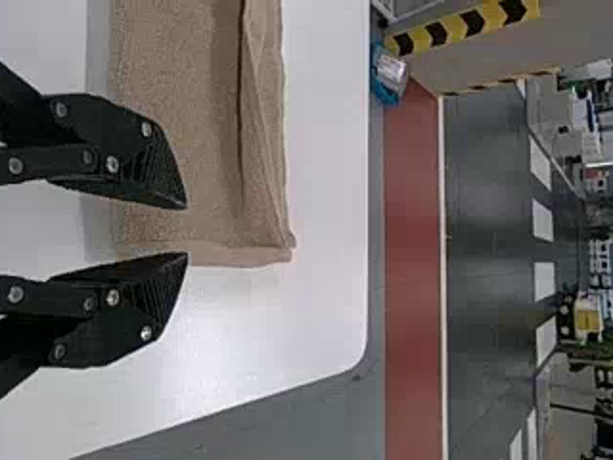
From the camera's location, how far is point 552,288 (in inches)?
284.31

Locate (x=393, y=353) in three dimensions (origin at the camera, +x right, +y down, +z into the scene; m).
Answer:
(0.492, 0.693, 2.308)

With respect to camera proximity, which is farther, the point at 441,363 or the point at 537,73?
the point at 441,363

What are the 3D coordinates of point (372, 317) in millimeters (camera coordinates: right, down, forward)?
(344, 449, 2130)

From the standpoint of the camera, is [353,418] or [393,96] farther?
[393,96]

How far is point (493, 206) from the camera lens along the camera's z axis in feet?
13.786

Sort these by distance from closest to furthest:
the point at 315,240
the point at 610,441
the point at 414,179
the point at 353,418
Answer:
the point at 315,240, the point at 353,418, the point at 414,179, the point at 610,441

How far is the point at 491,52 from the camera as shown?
2.262 m

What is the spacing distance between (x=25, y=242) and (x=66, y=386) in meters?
0.087

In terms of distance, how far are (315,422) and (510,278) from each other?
12.478ft

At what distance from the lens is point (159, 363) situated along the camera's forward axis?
0.297 metres

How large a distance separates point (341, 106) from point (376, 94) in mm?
1858

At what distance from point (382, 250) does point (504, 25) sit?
50.39 inches

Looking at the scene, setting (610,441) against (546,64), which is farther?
(610,441)

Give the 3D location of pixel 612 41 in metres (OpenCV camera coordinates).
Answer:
(1.619, -1.000, 2.094)

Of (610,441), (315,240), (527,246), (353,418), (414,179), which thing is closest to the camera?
(315,240)

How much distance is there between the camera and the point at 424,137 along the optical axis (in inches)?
109.95

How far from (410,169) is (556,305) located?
6.632 metres

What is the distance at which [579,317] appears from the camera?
23.640ft

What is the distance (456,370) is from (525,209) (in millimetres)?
3453

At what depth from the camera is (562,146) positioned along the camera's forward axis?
23.701 ft

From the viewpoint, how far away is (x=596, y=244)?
488.44 inches

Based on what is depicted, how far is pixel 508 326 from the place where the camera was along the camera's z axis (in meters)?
4.560
